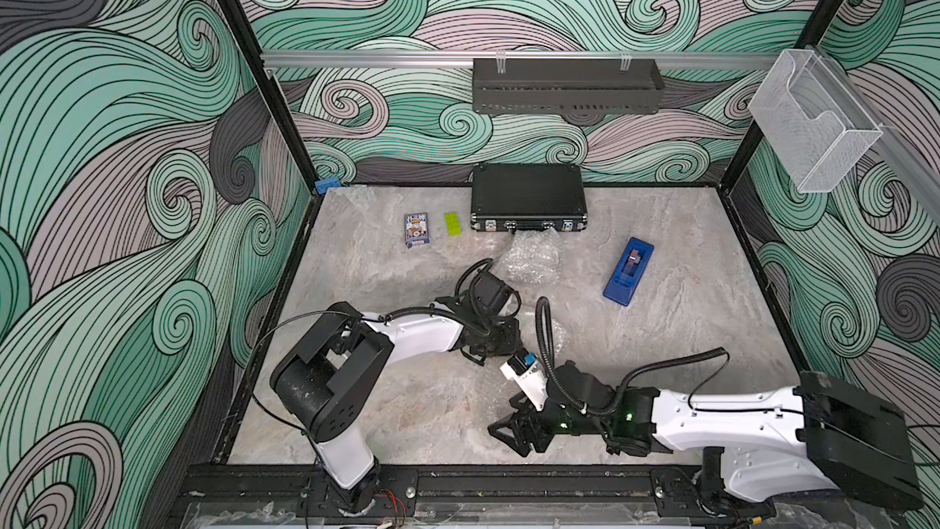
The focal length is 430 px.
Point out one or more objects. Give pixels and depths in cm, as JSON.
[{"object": "blue toy brick", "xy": [322, 185], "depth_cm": 124.6}, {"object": "green toy brick", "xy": [453, 223], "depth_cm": 113.9}, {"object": "blue tape dispenser", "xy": [633, 263], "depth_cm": 99.8}, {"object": "black base rail", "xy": [216, 492], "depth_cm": 76.4}, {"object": "black hard case", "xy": [514, 197], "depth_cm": 114.6}, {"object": "blue playing cards box", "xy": [416, 225], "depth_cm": 112.0}]
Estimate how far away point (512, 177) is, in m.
1.206
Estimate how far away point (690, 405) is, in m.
0.542
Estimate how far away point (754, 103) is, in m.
0.997
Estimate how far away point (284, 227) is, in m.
1.127
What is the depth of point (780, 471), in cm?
53.6
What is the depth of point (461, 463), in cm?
78.4
